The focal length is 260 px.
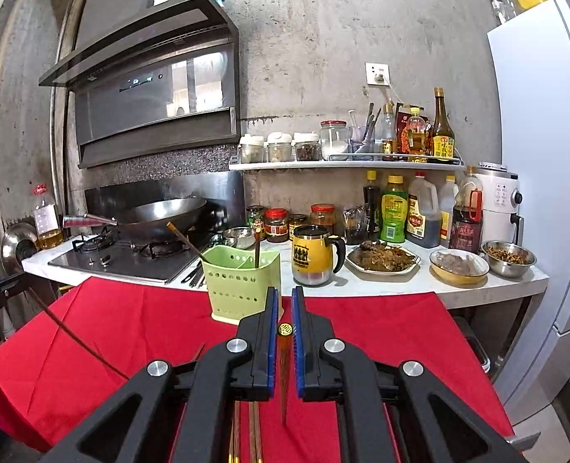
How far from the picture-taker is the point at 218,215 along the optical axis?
999mm

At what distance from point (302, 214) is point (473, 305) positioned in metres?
0.66

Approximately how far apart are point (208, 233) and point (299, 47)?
813 mm

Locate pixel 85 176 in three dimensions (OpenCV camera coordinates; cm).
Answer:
(-106.5, -29.6, 103.5)

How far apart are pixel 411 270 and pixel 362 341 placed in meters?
0.33

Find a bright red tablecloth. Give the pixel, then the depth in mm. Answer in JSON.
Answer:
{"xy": [384, 322], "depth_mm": 445}

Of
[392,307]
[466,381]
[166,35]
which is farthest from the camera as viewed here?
[166,35]

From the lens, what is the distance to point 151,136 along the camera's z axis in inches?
35.48

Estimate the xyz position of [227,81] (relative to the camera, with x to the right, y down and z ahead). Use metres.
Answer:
(-0.203, -0.535, 0.782)

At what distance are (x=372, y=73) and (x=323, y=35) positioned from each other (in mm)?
234

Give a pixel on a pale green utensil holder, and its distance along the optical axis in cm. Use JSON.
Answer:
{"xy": [239, 281], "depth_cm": 43.7}

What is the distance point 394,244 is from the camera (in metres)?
0.85

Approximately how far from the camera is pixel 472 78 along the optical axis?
67.9 cm

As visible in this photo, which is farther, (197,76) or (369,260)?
(197,76)

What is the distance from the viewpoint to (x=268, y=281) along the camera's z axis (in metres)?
0.43

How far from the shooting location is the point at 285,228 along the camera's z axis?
0.91 m

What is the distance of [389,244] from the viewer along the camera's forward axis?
33.16 inches

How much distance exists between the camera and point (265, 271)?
0.43 m

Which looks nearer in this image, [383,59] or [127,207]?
[383,59]
